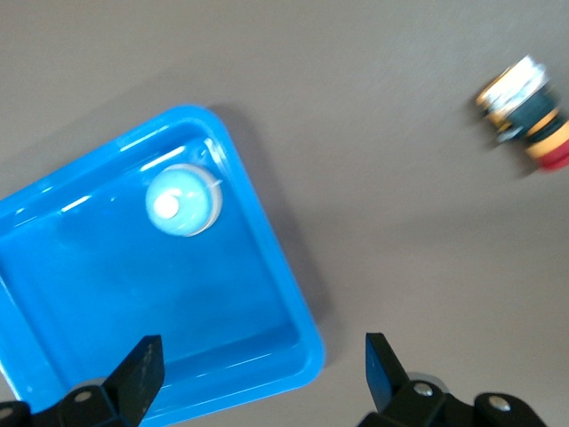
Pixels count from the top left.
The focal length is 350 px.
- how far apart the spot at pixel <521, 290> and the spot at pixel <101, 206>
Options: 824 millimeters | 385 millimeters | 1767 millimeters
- 385 millimeters
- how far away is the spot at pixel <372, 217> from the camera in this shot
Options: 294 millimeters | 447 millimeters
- 294 millimeters
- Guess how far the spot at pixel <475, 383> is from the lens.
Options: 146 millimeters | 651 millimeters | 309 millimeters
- 309 millimeters
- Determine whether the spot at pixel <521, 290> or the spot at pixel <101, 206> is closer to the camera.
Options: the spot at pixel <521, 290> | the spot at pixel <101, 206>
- the spot at pixel <521, 290>
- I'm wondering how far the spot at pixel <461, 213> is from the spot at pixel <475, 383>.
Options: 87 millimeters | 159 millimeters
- 159 millimeters
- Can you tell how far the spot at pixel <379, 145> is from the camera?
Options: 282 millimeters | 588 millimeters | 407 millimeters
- 282 millimeters
